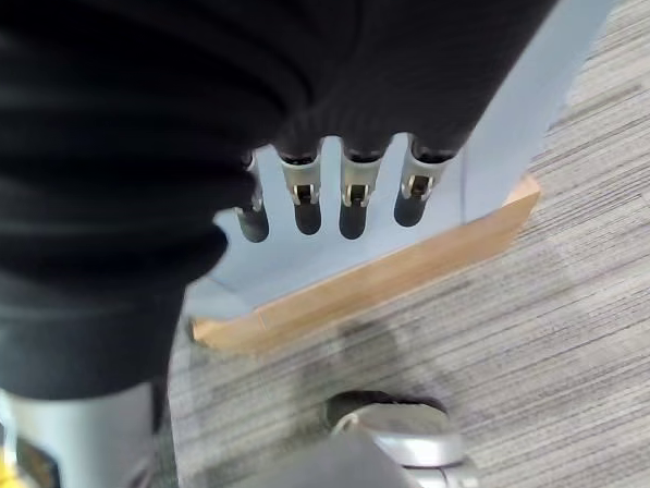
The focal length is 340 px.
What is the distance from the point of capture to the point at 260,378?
626 millimetres

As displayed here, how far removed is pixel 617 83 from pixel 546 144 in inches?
6.80

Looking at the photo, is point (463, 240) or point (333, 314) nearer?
point (463, 240)

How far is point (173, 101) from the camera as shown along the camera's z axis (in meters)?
0.051

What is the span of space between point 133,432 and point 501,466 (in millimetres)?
569

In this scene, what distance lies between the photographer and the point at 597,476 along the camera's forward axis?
46.9 centimetres

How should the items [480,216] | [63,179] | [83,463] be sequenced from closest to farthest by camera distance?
[63,179] < [83,463] < [480,216]

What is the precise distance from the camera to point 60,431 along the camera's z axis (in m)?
0.098

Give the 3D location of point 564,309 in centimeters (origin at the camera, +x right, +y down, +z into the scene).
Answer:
(37.9, 10.5, 55.7)

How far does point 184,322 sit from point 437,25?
2.470 ft

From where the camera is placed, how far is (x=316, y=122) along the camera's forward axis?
88mm

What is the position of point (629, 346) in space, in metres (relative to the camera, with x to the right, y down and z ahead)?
(0.450, 0.153, 0.517)

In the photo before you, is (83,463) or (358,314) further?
(358,314)

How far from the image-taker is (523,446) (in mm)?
503

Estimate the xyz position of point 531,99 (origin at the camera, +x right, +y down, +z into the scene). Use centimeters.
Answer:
(16.3, -11.4, 28.4)

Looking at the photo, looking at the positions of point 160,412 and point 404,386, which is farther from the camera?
point 404,386

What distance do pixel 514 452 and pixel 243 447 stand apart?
1.428 feet

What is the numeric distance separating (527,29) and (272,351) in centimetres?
63.5

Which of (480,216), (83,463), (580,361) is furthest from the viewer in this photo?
(580,361)

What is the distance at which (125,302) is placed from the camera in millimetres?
62

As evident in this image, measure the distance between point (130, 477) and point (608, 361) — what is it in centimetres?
63.8

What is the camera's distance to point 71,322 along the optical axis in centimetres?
6.0

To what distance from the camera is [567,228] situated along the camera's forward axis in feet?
1.958
